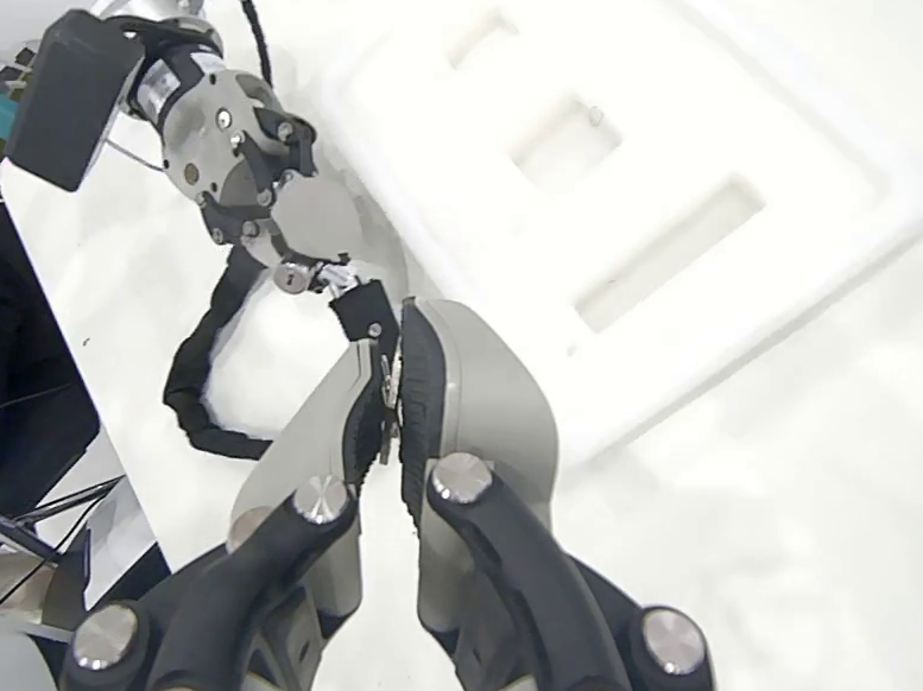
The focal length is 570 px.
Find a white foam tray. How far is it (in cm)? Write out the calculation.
Pixel: (599, 158)
Edge pixels: (427, 276), (763, 27)
Span in the image = sqrt((763 - 427)^2 + (276 - 27)^2) = 418 px
True span ≈ 21.8 cm
Depth = focal length * true span / span in the image = 570 * 21.8 / 418 = 29.7 cm
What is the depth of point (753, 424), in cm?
27.8
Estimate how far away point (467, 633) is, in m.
0.085
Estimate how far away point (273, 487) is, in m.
0.090
